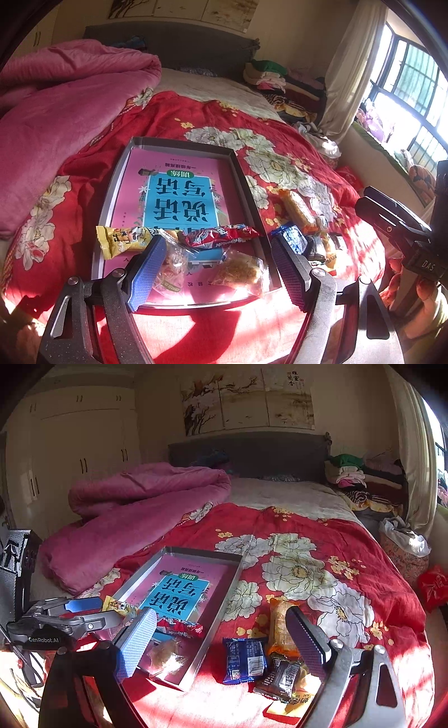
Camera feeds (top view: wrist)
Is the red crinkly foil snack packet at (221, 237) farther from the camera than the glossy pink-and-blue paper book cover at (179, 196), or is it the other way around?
The glossy pink-and-blue paper book cover
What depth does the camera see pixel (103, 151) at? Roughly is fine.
Approx. 26 cm
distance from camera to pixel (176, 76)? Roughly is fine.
Approx. 110 cm
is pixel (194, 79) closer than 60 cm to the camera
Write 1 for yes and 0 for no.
0
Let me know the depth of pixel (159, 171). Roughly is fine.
Approx. 30 cm
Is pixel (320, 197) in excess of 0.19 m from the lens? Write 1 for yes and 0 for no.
1
